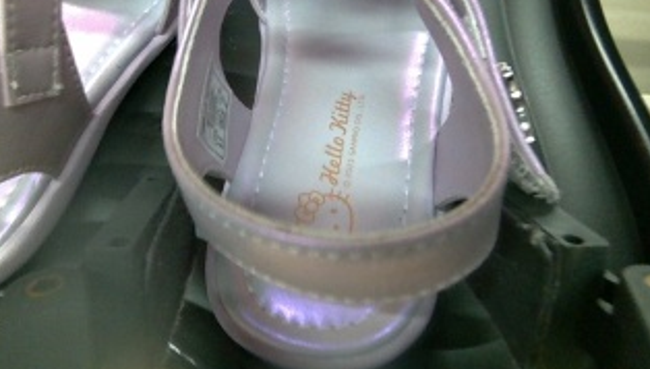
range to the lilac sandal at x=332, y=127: 0.12 meters
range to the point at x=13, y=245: 0.09 meters
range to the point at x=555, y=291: 0.07 meters
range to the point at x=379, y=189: 0.11 meters
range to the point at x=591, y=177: 0.12 meters
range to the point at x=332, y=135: 0.12 meters
